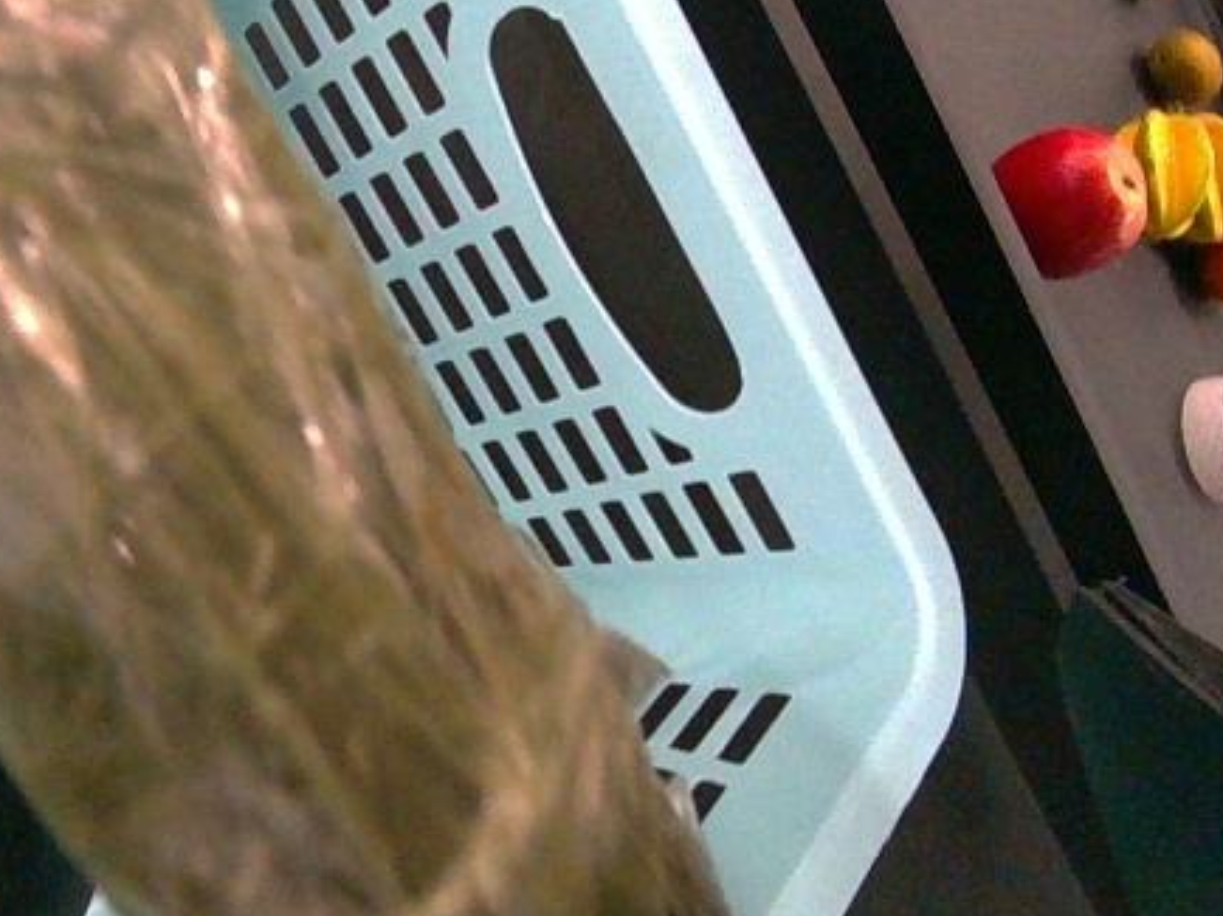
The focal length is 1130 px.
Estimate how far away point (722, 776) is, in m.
0.266
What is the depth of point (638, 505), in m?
0.311
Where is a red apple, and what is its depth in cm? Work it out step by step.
Position in the image: (1072, 184)
Endpoints: (1048, 134), (1111, 261)
Apparent size = √((1111 − 1048)² + (261 − 134)²) = 142 px
Physical size ≈ 8.9 cm
Distance from the camera = focal length × physical size ÷ apparent size = 1130 × 8.9 ÷ 142 = 70.8 cm
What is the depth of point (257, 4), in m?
0.298
